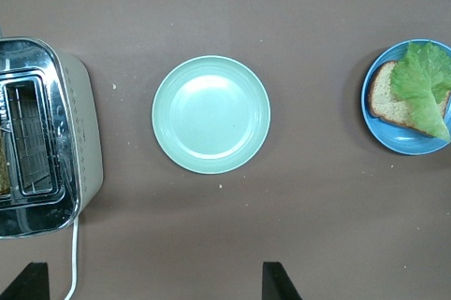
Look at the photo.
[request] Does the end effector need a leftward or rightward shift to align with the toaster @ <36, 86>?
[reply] left
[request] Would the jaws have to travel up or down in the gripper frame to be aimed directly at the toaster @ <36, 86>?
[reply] up
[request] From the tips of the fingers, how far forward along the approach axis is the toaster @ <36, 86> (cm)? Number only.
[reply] 28.0
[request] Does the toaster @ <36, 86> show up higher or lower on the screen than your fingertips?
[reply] higher
